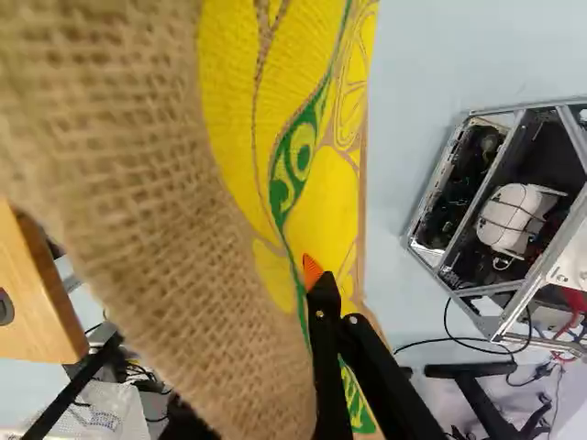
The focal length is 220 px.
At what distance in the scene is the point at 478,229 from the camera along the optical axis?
1.950 feet

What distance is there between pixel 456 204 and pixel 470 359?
3.687ft

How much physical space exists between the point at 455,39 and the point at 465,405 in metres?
2.11

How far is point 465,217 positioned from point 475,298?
0.23 meters

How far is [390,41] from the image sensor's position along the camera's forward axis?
0.74 m

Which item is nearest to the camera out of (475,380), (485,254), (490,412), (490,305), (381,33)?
(490,305)

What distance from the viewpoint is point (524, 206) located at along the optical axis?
1.628ft

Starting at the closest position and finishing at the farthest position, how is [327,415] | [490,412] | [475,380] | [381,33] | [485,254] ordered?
[327,415] → [485,254] → [381,33] → [490,412] → [475,380]

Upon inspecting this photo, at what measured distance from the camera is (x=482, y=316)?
0.53 metres

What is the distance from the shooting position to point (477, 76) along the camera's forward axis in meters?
0.78

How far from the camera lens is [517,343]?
0.50 m

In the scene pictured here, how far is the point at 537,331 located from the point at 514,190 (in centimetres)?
38.5

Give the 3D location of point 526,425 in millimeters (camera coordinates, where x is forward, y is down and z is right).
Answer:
(1431, 1380, 1566)

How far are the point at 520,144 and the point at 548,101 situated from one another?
0.11 meters

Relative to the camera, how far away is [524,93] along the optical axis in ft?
2.61

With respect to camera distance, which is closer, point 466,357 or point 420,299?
point 420,299

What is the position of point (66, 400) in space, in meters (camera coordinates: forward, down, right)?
(0.371, 0.309, -0.422)

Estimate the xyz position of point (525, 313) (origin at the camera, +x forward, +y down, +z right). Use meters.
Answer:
(0.553, 0.220, 0.575)

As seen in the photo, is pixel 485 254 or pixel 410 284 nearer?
pixel 485 254

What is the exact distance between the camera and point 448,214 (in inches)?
32.77

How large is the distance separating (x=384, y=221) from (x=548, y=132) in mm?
556

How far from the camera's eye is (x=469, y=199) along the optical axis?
0.78 metres
